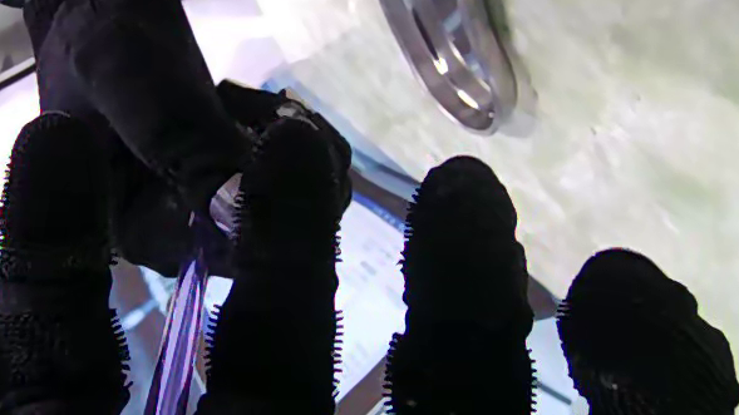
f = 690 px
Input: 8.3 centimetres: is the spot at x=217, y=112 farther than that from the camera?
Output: Yes.
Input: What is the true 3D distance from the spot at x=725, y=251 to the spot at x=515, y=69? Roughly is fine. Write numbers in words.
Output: Seventeen centimetres.
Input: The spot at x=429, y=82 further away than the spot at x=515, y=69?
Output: Yes.
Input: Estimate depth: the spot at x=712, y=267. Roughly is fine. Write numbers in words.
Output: Forty-four centimetres.
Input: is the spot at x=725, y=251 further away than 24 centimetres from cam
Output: Yes.
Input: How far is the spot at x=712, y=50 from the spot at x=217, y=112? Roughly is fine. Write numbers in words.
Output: Twenty-five centimetres.
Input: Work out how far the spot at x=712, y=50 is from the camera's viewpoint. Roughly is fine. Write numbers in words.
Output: Thirty-four centimetres.
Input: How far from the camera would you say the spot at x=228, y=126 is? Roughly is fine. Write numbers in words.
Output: Seventeen centimetres.
